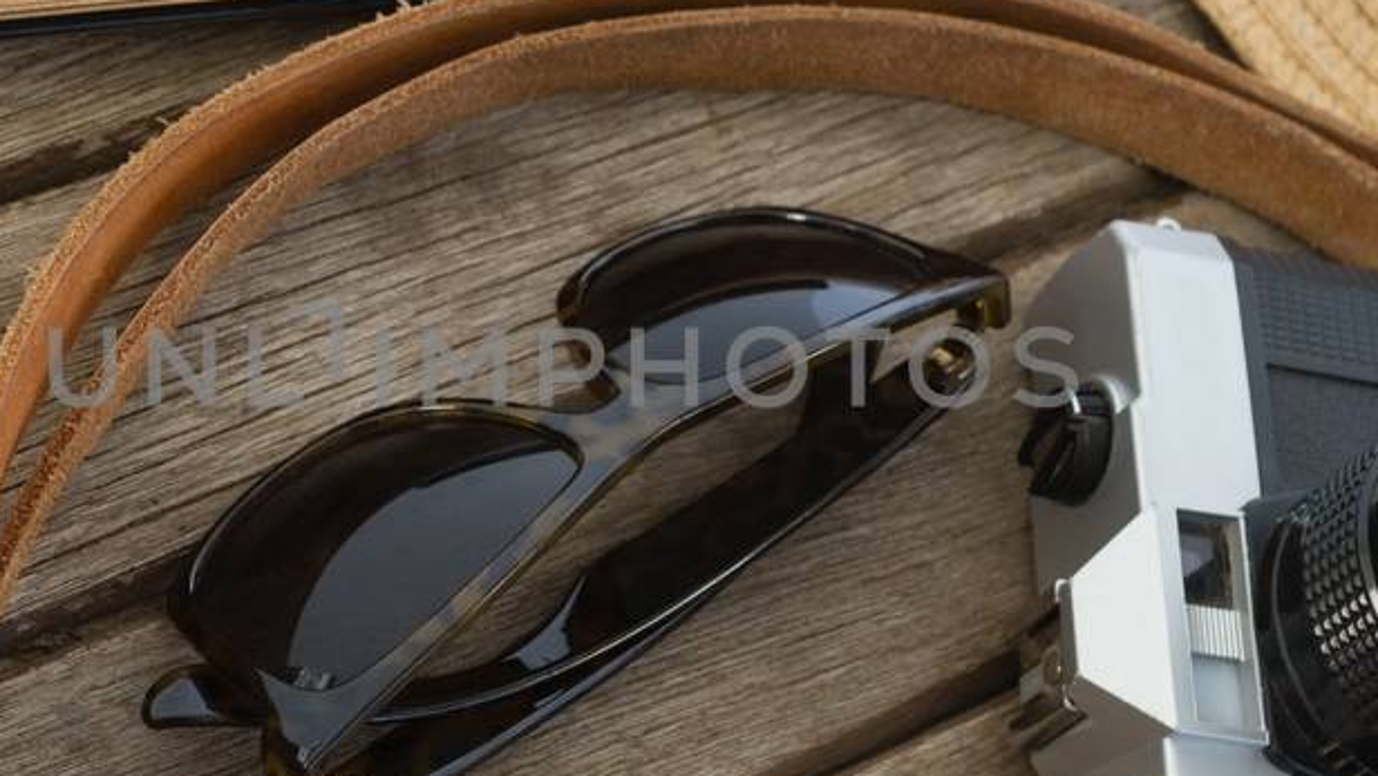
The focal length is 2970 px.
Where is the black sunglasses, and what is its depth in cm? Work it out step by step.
Position in the image: (517, 488)
Opposite edges: (159, 725), (967, 260)
Span in pixels = sqrt((967 - 159)^2 + (725 - 260)^2) = 932 px
Physical span ≈ 12.8 cm
Distance from the camera = focal length * physical span / span in pixels = 2970 * 12.8 / 932 = 40.8 cm
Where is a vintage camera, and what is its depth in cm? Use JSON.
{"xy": [1325, 696], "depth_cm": 39.8}
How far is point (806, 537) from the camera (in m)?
0.451
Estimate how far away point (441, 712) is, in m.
0.400
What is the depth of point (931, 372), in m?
0.454
